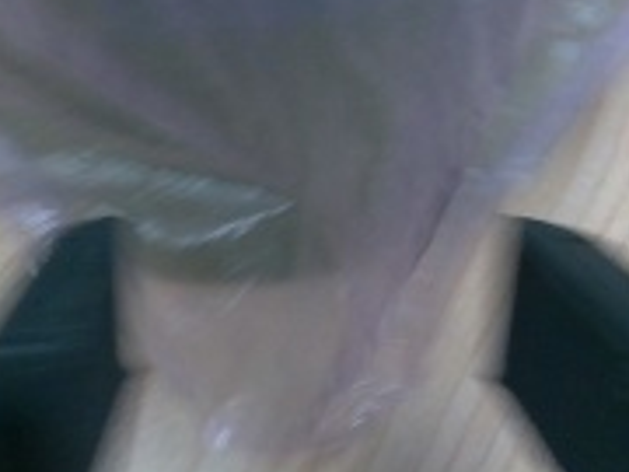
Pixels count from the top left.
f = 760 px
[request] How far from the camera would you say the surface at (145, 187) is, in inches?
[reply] 7 inches
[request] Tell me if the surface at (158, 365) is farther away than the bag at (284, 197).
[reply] no
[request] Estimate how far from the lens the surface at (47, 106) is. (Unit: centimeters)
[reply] 19 centimeters
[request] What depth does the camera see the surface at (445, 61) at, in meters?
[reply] 0.18 meters
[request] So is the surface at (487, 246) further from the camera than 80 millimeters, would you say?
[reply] yes
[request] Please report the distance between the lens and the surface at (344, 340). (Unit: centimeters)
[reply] 14 centimeters
